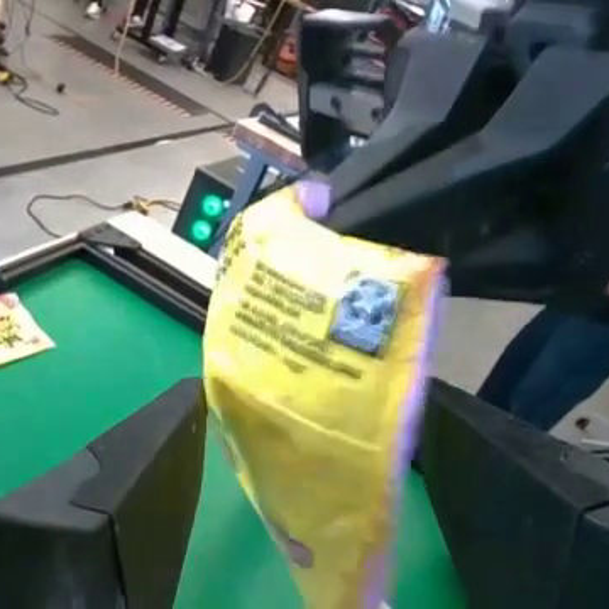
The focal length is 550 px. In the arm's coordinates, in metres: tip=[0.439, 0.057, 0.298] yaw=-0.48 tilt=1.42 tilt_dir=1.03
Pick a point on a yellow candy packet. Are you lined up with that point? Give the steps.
Yellow candy packet: pixel (322, 356)
Spot straight below the gripper: (316, 404)
Offset right in the picture ~ -0.007 m
Offset up in the picture ~ -0.010 m, after correcting for the viewing angle (in raw pixels, the point is above the landing spot)
Picture right, in the arm's axes = (cos(yaw), sin(yaw)) = (cos(-0.48), sin(-0.48)) = (0.887, -0.462)
Picture up, in the arm's axes = (-sin(yaw), cos(yaw)) = (0.462, 0.887)
Move = offset right * picture right + offset up * picture up = -0.007 * (0.887, -0.462) + (-0.010) * (0.462, 0.887) = (-0.011, -0.006) m
Goal = tip + move = (0.439, 0.057) + (-0.011, -0.006) = (0.428, 0.051) m
Distance to move = sqrt((-0.011)**2 + (-0.006)**2) = 0.013 m
Lined up (within 0.02 m)? 0.013 < 0.02, so yes
